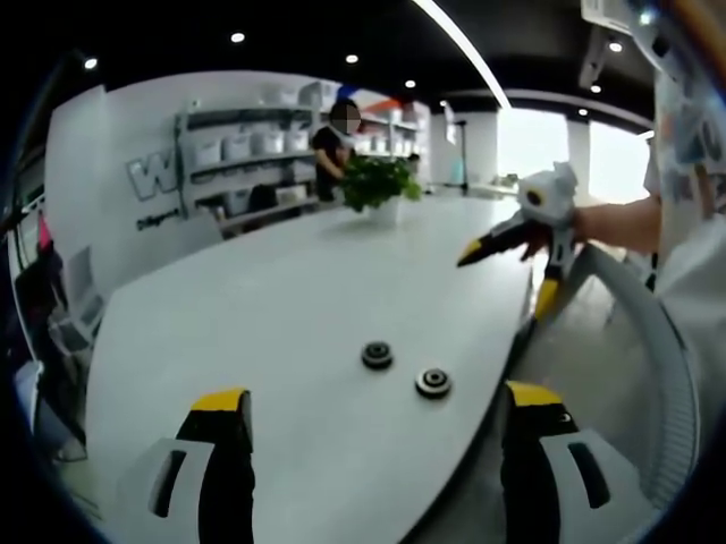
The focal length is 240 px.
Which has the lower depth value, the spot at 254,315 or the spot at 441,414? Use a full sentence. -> From the camera's viewpoint, the closer of the spot at 254,315 and the spot at 441,414 is the spot at 441,414.
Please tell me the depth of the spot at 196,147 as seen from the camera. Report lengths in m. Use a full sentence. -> The spot at 196,147 has a depth from the camera of 1.424 m.
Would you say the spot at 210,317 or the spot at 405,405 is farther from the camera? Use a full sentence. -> Of the pair the spot at 210,317 and the spot at 405,405, the one farther out is the spot at 210,317.
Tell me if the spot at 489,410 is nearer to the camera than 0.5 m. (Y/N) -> Y
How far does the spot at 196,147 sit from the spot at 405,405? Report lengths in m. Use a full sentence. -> In the real scene, the spot at 405,405 and the spot at 196,147 are separated by 2.295 m, point to point.
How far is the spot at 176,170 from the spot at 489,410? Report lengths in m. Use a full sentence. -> A string stretched from the spot at 176,170 to the spot at 489,410 would measure 2.807 m.
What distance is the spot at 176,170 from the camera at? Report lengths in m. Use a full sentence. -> Relative to the camera, the spot at 176,170 sits at a depth of 1.639 m.
